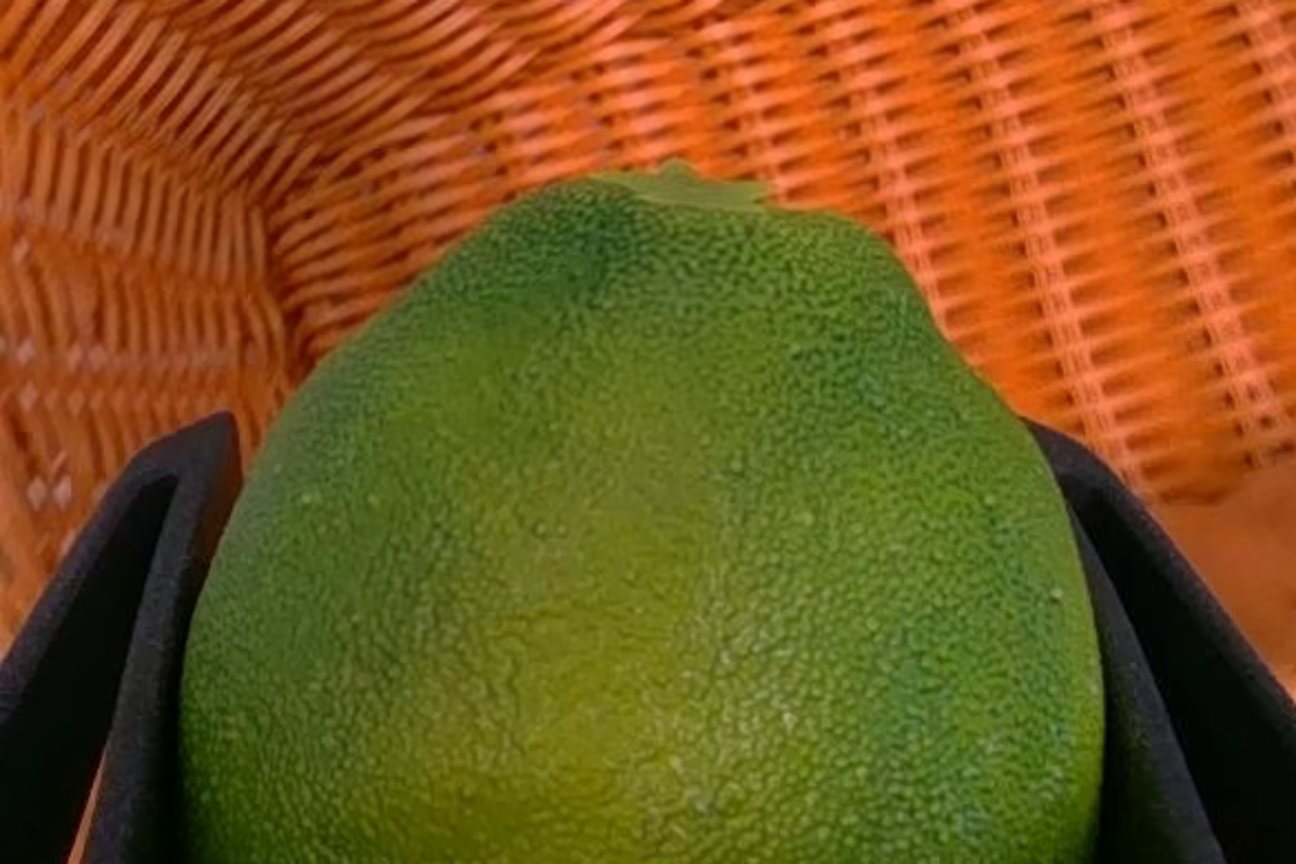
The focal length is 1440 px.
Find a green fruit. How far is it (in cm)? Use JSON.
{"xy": [643, 734], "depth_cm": 7.9}
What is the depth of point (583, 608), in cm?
8.1
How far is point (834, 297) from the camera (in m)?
0.09
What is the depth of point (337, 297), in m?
0.30
